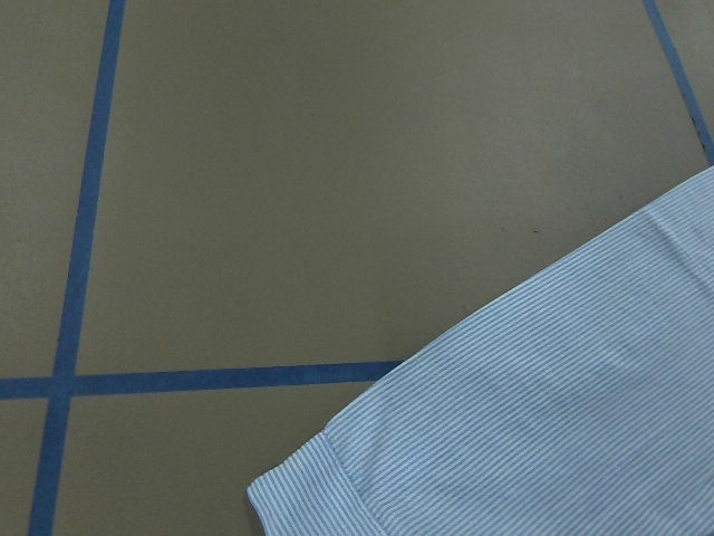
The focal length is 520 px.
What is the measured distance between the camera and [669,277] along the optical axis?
1.012 feet

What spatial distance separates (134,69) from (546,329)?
0.289 metres

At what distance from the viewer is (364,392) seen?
0.256 metres

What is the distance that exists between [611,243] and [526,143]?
8.3cm

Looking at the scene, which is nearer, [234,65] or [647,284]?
[647,284]

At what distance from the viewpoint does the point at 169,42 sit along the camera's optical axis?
331 millimetres

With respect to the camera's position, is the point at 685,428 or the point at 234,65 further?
the point at 234,65

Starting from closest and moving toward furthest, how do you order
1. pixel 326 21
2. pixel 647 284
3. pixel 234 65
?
pixel 647 284
pixel 234 65
pixel 326 21

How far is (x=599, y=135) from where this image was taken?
0.348 metres

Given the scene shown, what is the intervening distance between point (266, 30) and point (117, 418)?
0.257 metres

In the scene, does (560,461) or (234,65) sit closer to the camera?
(560,461)

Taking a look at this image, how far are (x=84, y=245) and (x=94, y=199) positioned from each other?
0.091 feet

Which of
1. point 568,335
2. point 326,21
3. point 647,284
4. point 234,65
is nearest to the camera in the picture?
point 568,335

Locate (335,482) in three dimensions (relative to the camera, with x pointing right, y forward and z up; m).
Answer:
(-0.010, 0.236, -0.096)

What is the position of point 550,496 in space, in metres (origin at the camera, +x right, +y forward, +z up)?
(0.093, 0.249, -0.108)

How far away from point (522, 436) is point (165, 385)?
0.177 m

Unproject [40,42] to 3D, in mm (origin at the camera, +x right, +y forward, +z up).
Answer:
(-196, 318, 141)

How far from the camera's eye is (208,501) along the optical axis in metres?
0.231

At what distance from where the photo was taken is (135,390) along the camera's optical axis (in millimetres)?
245

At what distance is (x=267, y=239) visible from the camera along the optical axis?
286mm

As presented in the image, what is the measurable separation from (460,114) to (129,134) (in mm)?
204

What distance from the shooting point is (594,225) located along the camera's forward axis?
1.046 feet

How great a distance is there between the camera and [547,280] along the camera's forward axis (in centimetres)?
29.7
